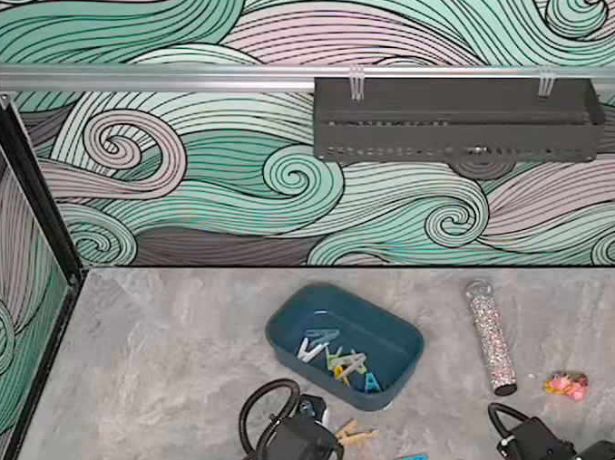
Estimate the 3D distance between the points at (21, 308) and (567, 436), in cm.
91.0
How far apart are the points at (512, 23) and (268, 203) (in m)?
0.493
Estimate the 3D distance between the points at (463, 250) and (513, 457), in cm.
56.2
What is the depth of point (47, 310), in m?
1.197
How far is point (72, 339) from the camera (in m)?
1.136
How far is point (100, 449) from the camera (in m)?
0.996
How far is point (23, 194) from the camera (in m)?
1.104
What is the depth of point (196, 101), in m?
1.022
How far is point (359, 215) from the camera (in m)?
1.183
